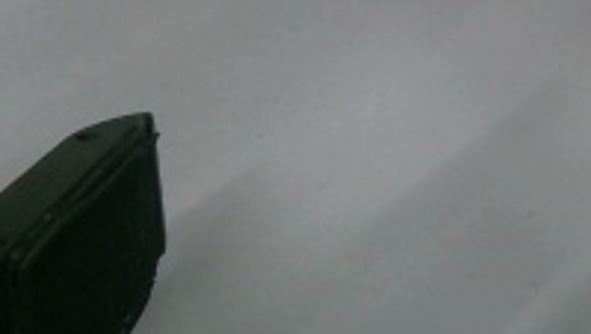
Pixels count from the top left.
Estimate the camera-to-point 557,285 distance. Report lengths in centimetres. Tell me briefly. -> Maybe 11.8 cm.
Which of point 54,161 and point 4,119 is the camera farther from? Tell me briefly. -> Point 4,119 is deeper.
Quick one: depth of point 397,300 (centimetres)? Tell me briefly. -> Estimated at 11.7 cm.
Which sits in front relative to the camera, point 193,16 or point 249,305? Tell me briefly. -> The closer one is point 249,305.
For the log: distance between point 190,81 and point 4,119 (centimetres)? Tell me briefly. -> It's about 3.6 cm.
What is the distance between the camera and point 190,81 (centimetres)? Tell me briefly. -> 13.3 cm, roughly.
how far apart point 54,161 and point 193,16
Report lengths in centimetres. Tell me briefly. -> Around 6.8 cm, point to point.
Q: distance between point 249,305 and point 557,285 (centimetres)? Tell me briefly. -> 5.7 cm or so.
